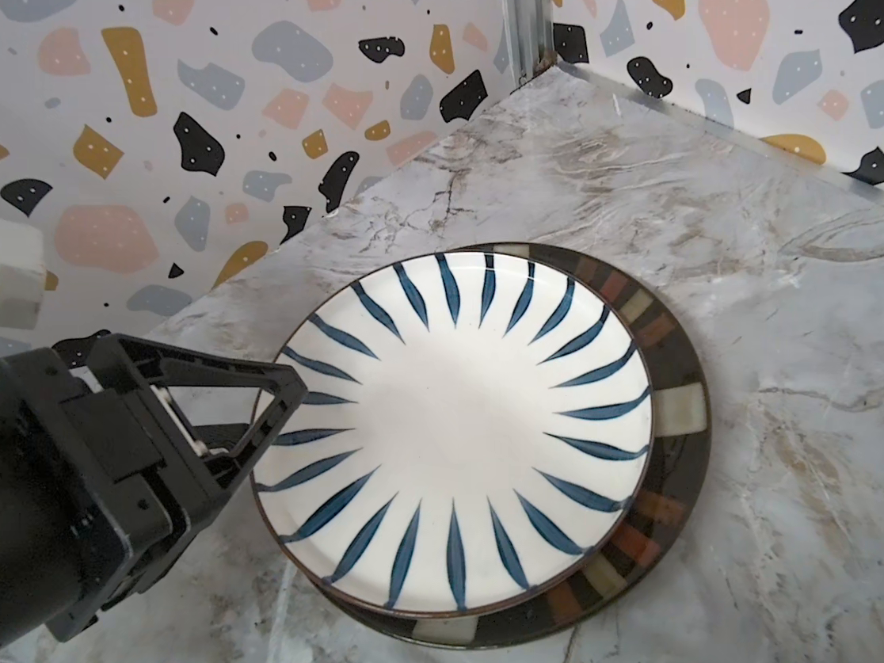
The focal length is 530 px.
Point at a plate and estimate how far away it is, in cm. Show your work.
Position in the image: (453, 467)
Edge pixels: (419, 616), (496, 251)
Size in pixels = √((496 − 419)² + (616 − 251)²) = 373 px
Real size ≈ 19.6 cm
Distance from the camera = focal length × real size / size in pixels = 530 × 19.6 / 373 = 27.8 cm
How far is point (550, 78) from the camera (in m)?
0.486
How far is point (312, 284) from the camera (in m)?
0.379
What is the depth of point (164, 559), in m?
0.172
